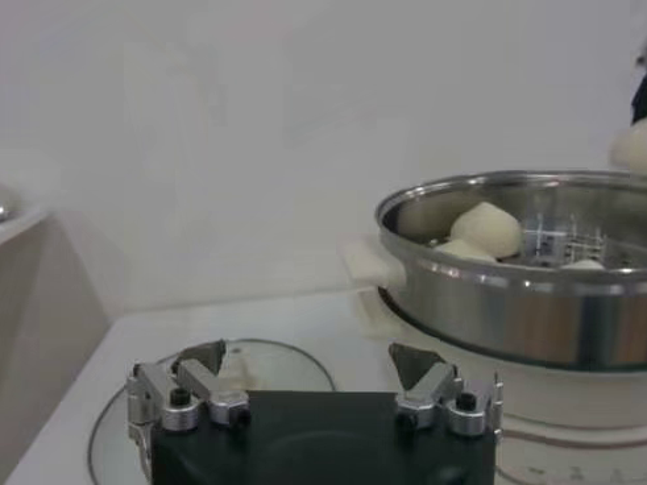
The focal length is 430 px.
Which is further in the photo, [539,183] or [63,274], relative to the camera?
[63,274]

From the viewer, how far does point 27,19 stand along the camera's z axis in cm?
56.2

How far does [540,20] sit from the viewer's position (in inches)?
24.50

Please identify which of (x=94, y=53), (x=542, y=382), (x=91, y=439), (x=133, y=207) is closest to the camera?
(x=542, y=382)

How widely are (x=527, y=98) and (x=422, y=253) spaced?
1.496 ft

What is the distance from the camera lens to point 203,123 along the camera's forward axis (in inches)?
25.09

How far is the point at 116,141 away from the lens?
63.4cm

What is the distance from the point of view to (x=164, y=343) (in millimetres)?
636

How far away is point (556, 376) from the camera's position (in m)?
0.304

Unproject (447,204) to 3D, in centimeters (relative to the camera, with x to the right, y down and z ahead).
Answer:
(14.2, -4.3, 51.1)

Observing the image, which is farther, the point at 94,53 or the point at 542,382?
the point at 94,53

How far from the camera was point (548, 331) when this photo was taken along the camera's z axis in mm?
294

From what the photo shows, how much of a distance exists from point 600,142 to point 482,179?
1.019 ft

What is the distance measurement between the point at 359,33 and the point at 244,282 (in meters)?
0.427

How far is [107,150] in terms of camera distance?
0.638 metres

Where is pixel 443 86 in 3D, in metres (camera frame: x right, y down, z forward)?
(0.174, -0.228, 0.647)

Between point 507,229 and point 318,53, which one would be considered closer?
point 507,229

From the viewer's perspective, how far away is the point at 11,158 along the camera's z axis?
0.626m

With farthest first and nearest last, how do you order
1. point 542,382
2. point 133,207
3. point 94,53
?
point 133,207, point 94,53, point 542,382

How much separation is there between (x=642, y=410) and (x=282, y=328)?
439mm

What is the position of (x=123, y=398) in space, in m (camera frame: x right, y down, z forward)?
(-0.251, 0.195, 0.523)

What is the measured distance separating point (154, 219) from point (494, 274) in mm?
552

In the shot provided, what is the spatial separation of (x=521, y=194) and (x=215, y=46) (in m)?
0.446
